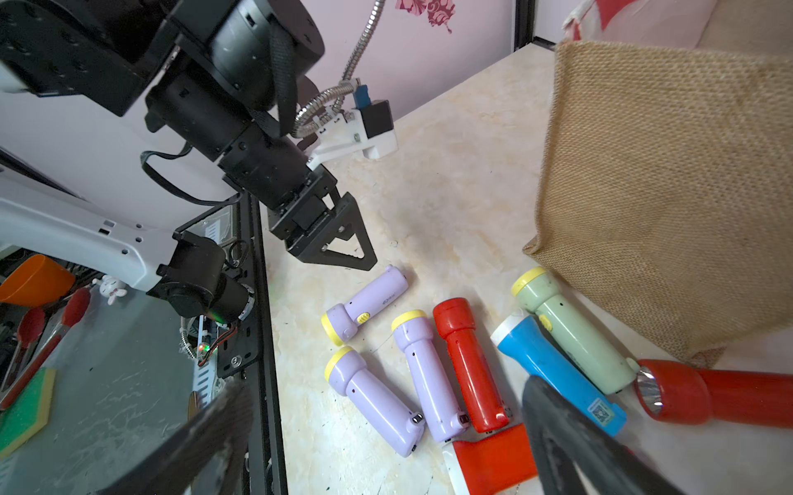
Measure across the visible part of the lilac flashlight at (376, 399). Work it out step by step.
Actual span ≈ 12.2 cm
Opposite edges: (333, 356), (417, 441)
Apparent span = √((417 - 333)² + (441 - 356)²) = 120 px
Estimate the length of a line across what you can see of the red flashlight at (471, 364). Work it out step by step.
Actual span ≈ 3.3 cm
Opposite edges: (454, 370), (485, 360)
Apparent span = √((485 - 454)² + (370 - 360)²) = 33 px
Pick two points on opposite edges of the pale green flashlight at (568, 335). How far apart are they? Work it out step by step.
Actual span ≈ 3.5 cm
Opposite edges: (559, 345), (586, 319)
Apparent span = √((586 - 559)² + (345 - 319)²) = 37 px
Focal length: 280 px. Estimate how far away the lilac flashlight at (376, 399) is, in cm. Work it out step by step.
Distance from the camera = focal length · actual span / apparent span = 280 · 12.2 / 120 = 28.5 cm
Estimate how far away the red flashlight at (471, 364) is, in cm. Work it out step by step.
Distance from the camera = focal length · actual span / apparent span = 280 · 3.3 / 33 = 28.0 cm
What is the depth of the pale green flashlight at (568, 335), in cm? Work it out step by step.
Distance from the camera = focal length · actual span / apparent span = 280 · 3.5 / 37 = 26.5 cm
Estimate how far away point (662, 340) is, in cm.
26.9
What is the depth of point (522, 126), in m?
0.490
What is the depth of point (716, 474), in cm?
22.0
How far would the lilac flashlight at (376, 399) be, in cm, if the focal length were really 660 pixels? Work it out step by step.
Distance from the camera = focal length · actual span / apparent span = 660 · 12.2 / 120 = 67.1 cm
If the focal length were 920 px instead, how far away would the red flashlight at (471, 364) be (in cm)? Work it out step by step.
Distance from the camera = focal length · actual span / apparent span = 920 · 3.3 / 33 = 92.0 cm
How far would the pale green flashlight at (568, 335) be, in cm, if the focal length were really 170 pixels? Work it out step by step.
Distance from the camera = focal length · actual span / apparent span = 170 · 3.5 / 37 = 16.1 cm
